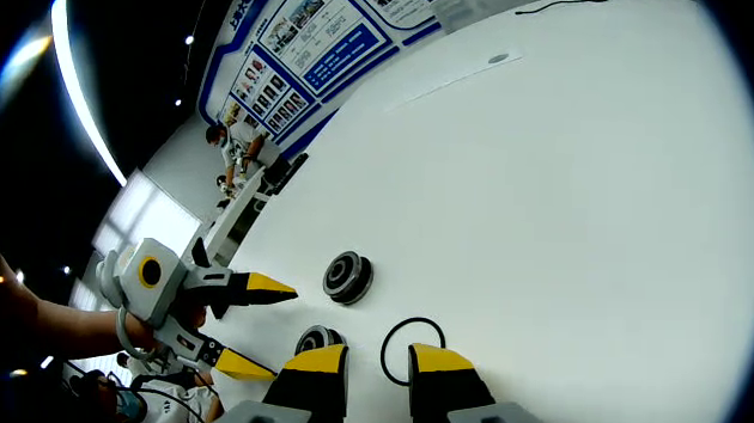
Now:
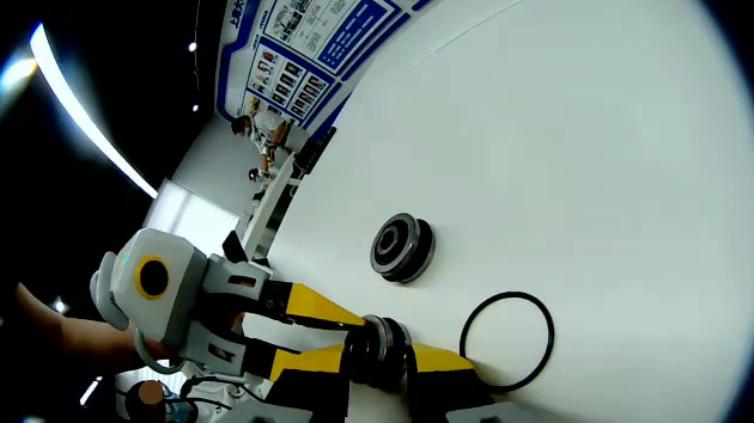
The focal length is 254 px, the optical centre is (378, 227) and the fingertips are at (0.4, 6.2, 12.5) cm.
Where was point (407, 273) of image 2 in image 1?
[349, 297]
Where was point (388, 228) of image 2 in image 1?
[338, 262]
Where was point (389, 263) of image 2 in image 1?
[336, 288]
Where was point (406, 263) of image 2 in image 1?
[348, 290]
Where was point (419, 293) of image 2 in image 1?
[357, 313]
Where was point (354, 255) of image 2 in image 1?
[309, 276]
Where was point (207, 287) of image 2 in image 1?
[186, 285]
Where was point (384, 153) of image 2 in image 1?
[346, 194]
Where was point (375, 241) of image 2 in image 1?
[327, 270]
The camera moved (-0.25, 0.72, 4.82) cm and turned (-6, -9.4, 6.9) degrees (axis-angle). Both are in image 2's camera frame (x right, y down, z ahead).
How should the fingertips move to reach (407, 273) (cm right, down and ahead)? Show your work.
In image 1: (349, 297)
Lens distortion: small
With the camera's turn undone = (349, 297) rotated by (6, 9.4, -6.9) degrees = (398, 269)
Disparity in x = 398 - 407 = -9 px, too small to triangulate
Depth ~ 14.5 cm
Right of the camera = (x - centre x) * depth / focal length = (407 - 378) * 14.5 / 254 = 1.7 cm
Down from the camera = (y - centre y) * depth / focal length = (273 - 227) * 14.5 / 254 = 2.6 cm
Offset = (right, down, depth) - fingertips = (1.7, 2.6, 14.5) - (0.4, 6.2, 12.5) = (1.3, -3.6, 2.0) cm
Is that point where the fingertips would close? no
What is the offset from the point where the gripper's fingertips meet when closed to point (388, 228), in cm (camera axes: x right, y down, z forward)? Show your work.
In image 1: (338, 262)
Lens distortion: small
With the camera's turn undone = (338, 262) rotated by (6, 9.4, -6.9) degrees = (383, 237)
Disparity in y = 237 - 228 = 9 px, too small to triangulate
Depth ~ 15.9 cm
Right of the camera = (x - centre x) * depth / focal length = (388 - 378) * 15.9 / 254 = 0.6 cm
Down from the camera = (y - centre y) * depth / focal length = (228 - 227) * 15.9 / 254 = 0.1 cm
Offset = (right, down, depth) - fingertips = (0.6, 0.1, 15.9) - (0.4, 6.2, 12.5) = (0.2, -6.1, 3.4) cm
Is that point where the fingertips would close? no
